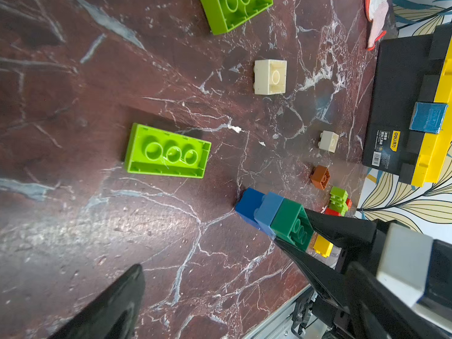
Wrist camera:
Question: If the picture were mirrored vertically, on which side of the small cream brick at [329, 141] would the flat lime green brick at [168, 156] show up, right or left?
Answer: Left.

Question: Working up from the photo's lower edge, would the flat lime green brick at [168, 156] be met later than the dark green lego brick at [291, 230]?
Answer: Yes.

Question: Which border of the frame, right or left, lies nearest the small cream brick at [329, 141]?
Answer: Right.

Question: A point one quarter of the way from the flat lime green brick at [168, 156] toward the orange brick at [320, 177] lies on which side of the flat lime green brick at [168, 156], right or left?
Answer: Right.

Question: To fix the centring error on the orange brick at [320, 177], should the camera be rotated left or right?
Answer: Right.

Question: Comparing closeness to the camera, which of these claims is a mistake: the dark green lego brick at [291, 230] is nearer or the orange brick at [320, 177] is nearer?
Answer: The orange brick is nearer.

